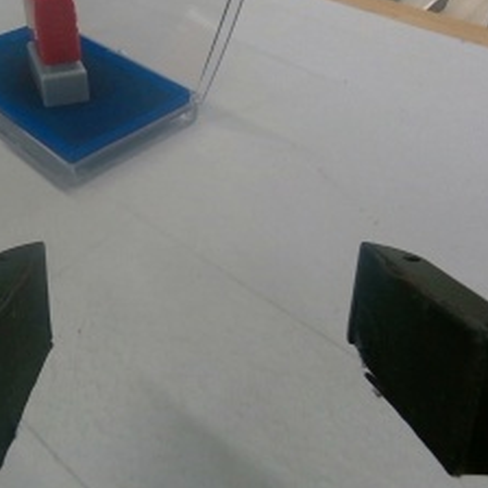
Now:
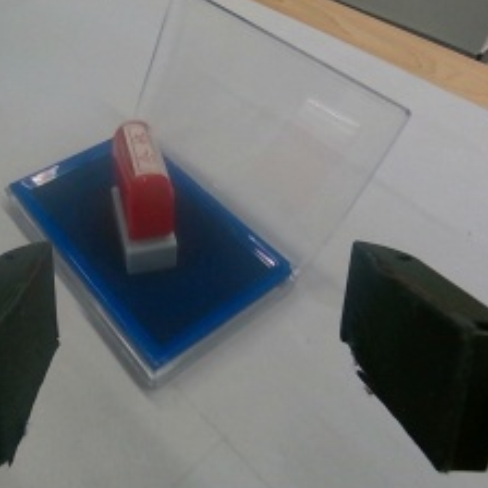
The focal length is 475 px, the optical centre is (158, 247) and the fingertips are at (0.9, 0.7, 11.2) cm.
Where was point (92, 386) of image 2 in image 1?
[16, 192]
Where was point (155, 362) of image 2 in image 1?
[74, 157]
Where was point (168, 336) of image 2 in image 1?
[85, 141]
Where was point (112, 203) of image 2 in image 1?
[28, 54]
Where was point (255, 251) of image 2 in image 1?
[157, 85]
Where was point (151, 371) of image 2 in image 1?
[69, 163]
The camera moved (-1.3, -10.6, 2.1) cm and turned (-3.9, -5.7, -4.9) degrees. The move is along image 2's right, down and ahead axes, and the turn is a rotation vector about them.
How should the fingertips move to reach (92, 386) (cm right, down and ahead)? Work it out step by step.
Match in image 1: (16, 192)
Lens distortion: small
With the camera's turn undone = (16, 192) rotated by (3.9, 5.7, 4.9) degrees = (71, 151)
Disparity in y = 151 − 386 = -235 px
Pixels from centre = 151 − 247 = -96 px
Depth = (focal length × move down − pixels from centre × move ahead) ÷ disparity = (475 × (-10.6) − (-96) × 2.1) ÷ (-235) = (-5035 − (-201.6)) ÷ (-235) = -4833.4 ÷ (-235) = 20.6 cm
Right of the camera = (x − centre x) × depth ÷ focal length = (92 − 158) × 20.6 ÷ 475 = -2.9 cm
Down from the camera = (y − centre y) × depth ÷ focal length = (386 − 247) × 20.6 ÷ 475 = 6.0 cm
From the fingertips = (right, down, depth) − fingertips = (-2.9, 6.0, 20.6) − (0.9, 0.7, 11.2) = (-3.8, 5.3, 9.4) cm
Between the fingers? no
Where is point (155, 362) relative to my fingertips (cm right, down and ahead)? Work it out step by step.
Match in image 1: (74, 157)
Lens distortion: small
With the camera's turn undone = (74, 157) rotated by (3.9, 5.7, 4.9) degrees = (130, 119)
Disparity in y = 119 − 362 = -243 px
Pixels from centre = 119 − 247 = -128 px
Depth = (focal length × move down − pixels from centre × move ahead) ÷ disparity = (475 × (-10.6) − (-128) × 2.1) ÷ (-243) = (-5035 − (-268.8)) ÷ (-243) = -4766.2 ÷ (-243) = 19.6 cm
Right of the camera = (x − centre x) × depth ÷ focal length = (155 − 158) × 19.6 ÷ 475 = -0.1 cm
Down from the camera = (y − centre y) × depth ÷ focal length = (362 − 247) × 19.6 ÷ 475 = 4.7 cm
From the fingertips = (right, down, depth) − fingertips = (-0.1, 4.7, 19.6) − (0.9, 0.7, 11.2) = (-1.0, 4.0, 8.4) cm
Between the fingers? no
